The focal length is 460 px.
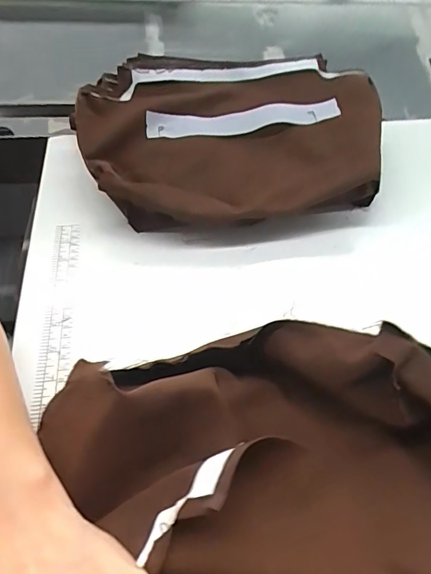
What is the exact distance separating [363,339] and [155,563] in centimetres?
17.6

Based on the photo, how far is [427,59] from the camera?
2.789 feet

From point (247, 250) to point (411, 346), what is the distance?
0.608ft

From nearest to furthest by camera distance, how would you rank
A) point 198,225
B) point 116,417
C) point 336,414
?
point 116,417 < point 336,414 < point 198,225

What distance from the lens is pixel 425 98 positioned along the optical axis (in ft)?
2.76

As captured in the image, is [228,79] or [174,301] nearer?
[174,301]

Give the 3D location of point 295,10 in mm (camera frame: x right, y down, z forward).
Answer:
(143, -492, 819)

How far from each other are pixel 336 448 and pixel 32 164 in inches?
20.77

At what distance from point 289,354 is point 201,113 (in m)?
0.32

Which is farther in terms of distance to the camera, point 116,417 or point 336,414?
point 336,414

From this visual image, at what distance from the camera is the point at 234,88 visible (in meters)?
0.53

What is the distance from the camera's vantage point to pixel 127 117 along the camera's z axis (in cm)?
49.5

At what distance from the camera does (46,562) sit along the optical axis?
17.8 cm

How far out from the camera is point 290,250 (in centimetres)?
43.1

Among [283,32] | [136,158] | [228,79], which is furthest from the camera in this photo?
[283,32]

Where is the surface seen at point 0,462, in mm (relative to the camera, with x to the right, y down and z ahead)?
(-99, 81, 210)

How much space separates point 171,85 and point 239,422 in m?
0.39

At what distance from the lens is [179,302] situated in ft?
1.50

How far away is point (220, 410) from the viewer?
0.909 ft

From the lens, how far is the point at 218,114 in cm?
50.9

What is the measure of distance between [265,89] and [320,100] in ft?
0.21

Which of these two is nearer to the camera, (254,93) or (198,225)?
(198,225)

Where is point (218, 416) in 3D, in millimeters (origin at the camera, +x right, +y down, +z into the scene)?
(2, 78, 275)
